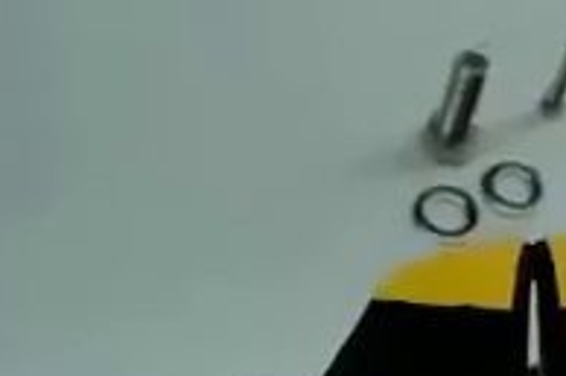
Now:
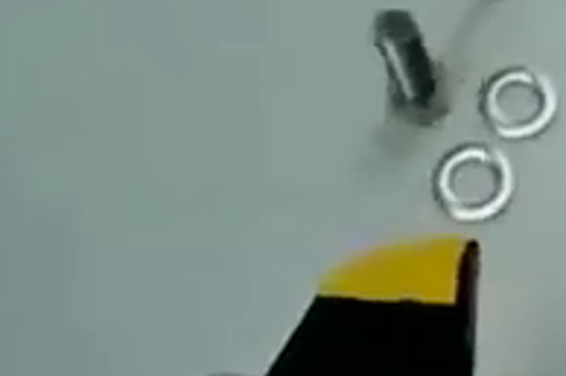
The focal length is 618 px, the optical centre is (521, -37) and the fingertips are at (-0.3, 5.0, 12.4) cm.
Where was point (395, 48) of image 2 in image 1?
[466, 73]
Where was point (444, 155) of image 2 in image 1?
[437, 188]
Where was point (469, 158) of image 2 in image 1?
[455, 200]
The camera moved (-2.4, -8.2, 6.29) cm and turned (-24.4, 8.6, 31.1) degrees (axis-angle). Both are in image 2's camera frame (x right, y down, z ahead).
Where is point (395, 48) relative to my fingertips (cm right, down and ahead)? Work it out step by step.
In image 1: (466, 73)
Lens distortion: small
With the camera's turn undone = (466, 73) rotated by (24.4, -8.6, -31.1) degrees = (369, -143)
Shift in y = -143 − 48 = -191 px
Pixels from centre = -143 − (-37) = -106 px
Depth = (focal length × move down − pixels from centre × move ahead) ÷ shift = (618 × (-8.2) − (-106) × 6.29) ÷ (-191) = (-5067.6 − (-666.74)) ÷ (-191) = -4400.86 ÷ (-191) = 23.0 cm
Right of the camera = (x − centre x) × depth ÷ focal length = (395 − 521) × 23.0 ÷ 618 = -4.7 cm
Down from the camera = (y − centre y) × depth ÷ focal length = (48 − (-37)) × 23.0 ÷ 618 = 3.2 cm
From the fingertips = (right, down, depth) − fingertips = (-4.7, 3.2, 23.0) − (-0.3, 5.0, 12.4) = (-4.4, -1.8, 10.6) cm
Between the fingers? no
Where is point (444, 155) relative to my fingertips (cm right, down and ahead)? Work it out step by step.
In image 1: (437, 188)
Lens distortion: significant, but it mostly cancels in the depth
With the camera's turn undone = (437, 188) rotated by (24.4, -8.6, -31.1) degrees = (408, -37)
Shift in y = -37 − 155 = -192 px
Pixels from centre = -37 − (-37) = 0 px
Depth = (focal length × move down − pixels from centre × move ahead) ÷ shift = (618 × (-8.2) − 0 × 6.29) ÷ (-192) = (-5067.6 − 0) ÷ (-192) = -5067.6 ÷ (-192) = 26.4 cm
Right of the camera ≈ -3.4 cm
Down from the camera ≈ 8.6 cm
From the fingertips = (right, down, depth) − fingertips = (-3.4, 8.6, 26.4) − (-0.3, 5.0, 12.4) = (-3.1, 3.6, 14.0) cm
Between the fingers? no
